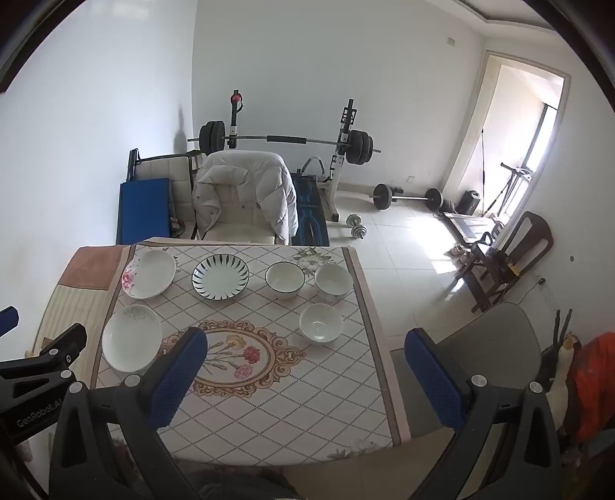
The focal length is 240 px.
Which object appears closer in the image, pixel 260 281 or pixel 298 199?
pixel 260 281

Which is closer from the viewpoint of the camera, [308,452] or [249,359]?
[308,452]

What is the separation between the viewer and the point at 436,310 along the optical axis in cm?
165.1

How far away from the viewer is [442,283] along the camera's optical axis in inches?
73.23

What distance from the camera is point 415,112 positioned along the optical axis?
1.968m

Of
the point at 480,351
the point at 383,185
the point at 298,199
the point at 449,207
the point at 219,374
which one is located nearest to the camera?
the point at 219,374

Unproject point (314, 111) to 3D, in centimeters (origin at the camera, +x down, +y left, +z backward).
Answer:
(-144.5, -9.0, -196.1)

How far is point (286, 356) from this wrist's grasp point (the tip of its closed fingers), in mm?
493

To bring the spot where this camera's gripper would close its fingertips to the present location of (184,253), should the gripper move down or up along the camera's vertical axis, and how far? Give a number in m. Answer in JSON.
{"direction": "up", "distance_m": 0.064}

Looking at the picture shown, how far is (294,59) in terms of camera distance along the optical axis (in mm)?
1562

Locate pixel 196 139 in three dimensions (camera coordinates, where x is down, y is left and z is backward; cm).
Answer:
(-106.9, 95.7, -173.6)

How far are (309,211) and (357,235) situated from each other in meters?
0.472

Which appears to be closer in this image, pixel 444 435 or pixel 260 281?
pixel 444 435

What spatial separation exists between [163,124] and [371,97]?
190.1cm

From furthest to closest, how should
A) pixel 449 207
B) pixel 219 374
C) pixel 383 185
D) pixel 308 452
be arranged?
pixel 449 207
pixel 383 185
pixel 219 374
pixel 308 452

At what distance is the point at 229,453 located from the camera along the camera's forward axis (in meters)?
0.376

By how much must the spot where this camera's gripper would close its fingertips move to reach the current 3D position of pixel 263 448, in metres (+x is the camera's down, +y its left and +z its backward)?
(0.382, 0.094, -0.270)

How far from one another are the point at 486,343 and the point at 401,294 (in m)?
1.009

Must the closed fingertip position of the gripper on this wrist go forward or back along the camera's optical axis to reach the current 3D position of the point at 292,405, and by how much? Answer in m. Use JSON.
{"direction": "forward", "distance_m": 0.355}

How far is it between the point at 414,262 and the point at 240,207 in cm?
156.4

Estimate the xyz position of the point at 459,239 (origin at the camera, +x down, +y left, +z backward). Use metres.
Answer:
(-0.252, -1.811, -2.340)

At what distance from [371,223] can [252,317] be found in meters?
1.924

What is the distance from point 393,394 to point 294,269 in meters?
0.463

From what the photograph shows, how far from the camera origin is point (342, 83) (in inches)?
69.27

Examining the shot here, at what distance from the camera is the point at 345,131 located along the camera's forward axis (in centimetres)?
187.2

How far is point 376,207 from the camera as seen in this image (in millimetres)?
2525

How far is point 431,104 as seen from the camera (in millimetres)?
1878
